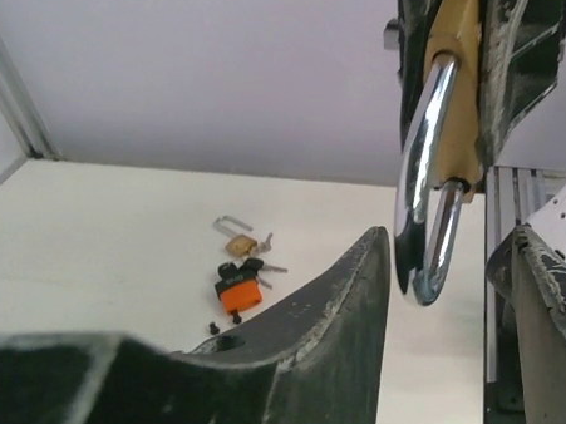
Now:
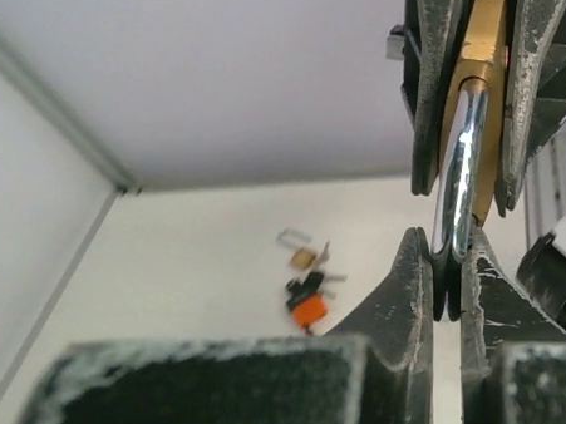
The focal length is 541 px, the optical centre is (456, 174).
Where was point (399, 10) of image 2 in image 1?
[391, 1]
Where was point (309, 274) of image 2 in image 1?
[247, 260]
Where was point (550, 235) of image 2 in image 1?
[526, 224]
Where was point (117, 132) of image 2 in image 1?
[52, 88]
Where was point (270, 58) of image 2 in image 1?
[251, 33]
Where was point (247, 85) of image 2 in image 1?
[218, 60]
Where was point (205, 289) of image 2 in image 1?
[117, 263]
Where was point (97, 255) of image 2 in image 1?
out of view
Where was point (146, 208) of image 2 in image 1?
[62, 176]
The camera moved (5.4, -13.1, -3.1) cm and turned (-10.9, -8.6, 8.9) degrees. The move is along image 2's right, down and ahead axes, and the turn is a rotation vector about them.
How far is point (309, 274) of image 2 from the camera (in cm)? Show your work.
Match in image 1: (247, 260)
Lens distortion: small
With the camera's turn undone = (247, 260) rotated by (10.9, 8.6, -8.9) degrees = (345, 178)
Parallax in y = 178 - 274 = -96 px
Pixels from centre = 178 - 174 = 4 px
Depth = (focal length * move down - pixels from centre * move ahead) / parallax = (541 * (-13.1) - 4 * (-3.1)) / (-96) = (-7087.1 - (-12.4)) / (-96) = -7074.7 / (-96) = 73.7 cm
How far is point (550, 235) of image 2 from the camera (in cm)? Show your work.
Match in image 1: (526, 224)
Lens distortion: small
With the camera's turn undone = (526, 224) rotated by (10.9, 8.6, -8.9) degrees = (610, 103)
Parallax in y = 103 - 235 = -132 px
Pixels from centre = 103 - 174 = -71 px
Depth = (focal length * move down - pixels from centre * move ahead) / parallax = (541 * (-13.1) - (-71) * (-3.1)) / (-132) = (-7087.1 - 220.1) / (-132) = -7307.2 / (-132) = 55.4 cm
